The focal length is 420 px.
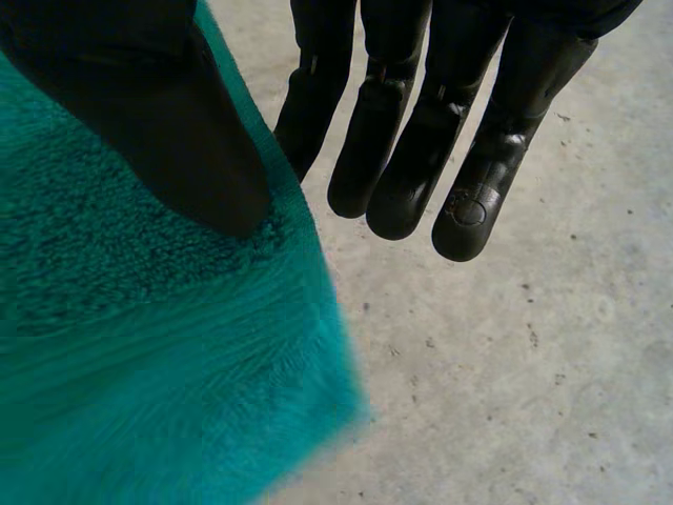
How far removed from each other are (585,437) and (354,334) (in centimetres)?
40.0

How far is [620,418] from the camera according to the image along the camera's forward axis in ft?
2.131

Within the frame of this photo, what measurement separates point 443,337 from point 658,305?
0.410 meters

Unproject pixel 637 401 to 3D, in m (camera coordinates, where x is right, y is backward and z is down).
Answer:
(0.492, -0.662, 0.246)

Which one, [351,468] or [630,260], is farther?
[630,260]

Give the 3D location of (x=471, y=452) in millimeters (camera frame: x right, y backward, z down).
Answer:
(198, -587, 291)

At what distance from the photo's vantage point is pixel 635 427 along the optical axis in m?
0.653

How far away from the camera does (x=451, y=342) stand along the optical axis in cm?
60.7

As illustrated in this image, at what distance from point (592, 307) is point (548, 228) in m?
0.147

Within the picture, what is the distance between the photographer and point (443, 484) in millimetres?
571

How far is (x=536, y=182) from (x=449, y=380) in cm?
35.8

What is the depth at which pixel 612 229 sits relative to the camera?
2.319ft

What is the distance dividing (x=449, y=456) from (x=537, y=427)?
5.90 inches

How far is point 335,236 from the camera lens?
593 mm

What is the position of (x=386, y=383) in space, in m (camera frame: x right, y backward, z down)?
(0.075, -0.576, 0.187)

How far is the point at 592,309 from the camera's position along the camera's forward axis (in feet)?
2.202

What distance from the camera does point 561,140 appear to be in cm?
71.3

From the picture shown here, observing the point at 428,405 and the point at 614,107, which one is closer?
the point at 428,405

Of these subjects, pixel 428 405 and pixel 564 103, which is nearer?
pixel 428 405

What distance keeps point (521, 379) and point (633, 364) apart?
0.214 m

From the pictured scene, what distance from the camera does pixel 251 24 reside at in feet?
2.022
